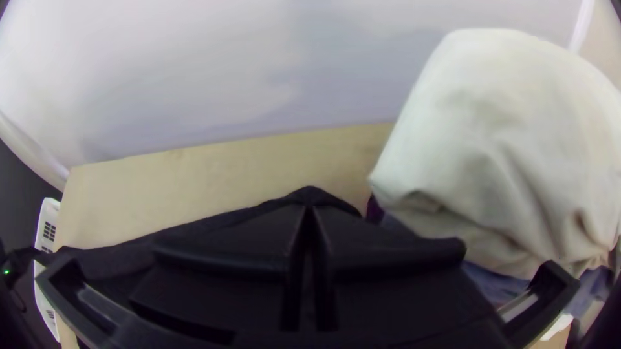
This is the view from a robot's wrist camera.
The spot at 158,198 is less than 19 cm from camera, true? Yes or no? no
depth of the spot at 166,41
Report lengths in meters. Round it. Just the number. 0.24
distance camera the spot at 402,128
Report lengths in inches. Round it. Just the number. 3
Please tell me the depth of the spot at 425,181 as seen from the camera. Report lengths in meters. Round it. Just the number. 0.07
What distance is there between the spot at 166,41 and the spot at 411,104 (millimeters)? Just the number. 322
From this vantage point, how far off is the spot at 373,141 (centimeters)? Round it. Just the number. 28
